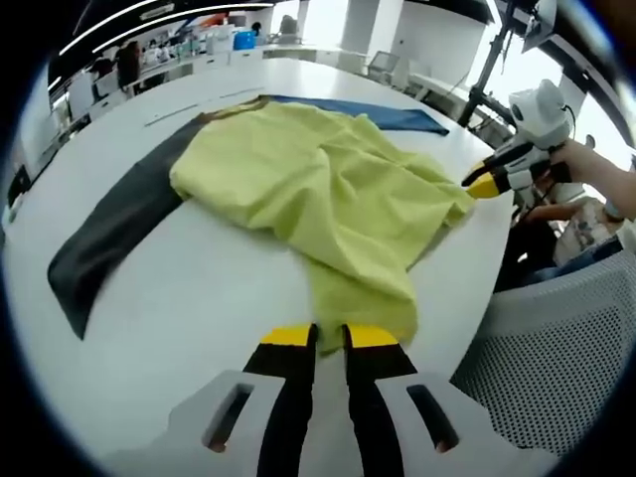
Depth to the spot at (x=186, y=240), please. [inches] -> 5.7
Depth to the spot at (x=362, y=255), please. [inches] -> 5.8
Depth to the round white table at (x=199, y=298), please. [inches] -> 4.8
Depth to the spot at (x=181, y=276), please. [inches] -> 5.0
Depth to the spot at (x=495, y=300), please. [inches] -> 5.9
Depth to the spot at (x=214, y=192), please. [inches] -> 6.6
